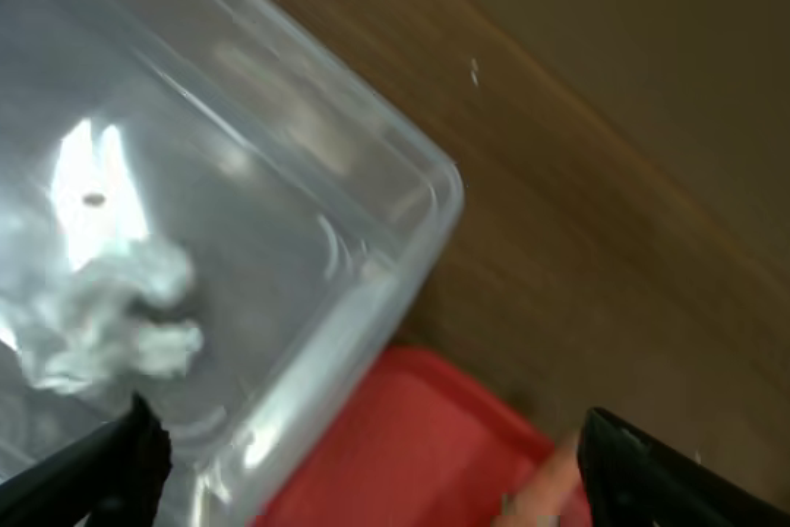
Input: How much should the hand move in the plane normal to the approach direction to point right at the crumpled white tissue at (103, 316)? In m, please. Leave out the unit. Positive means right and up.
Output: -0.139, -0.059
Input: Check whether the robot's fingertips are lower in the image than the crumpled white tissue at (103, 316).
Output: yes
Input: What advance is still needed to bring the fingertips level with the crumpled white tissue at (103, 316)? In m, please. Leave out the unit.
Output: 0.135
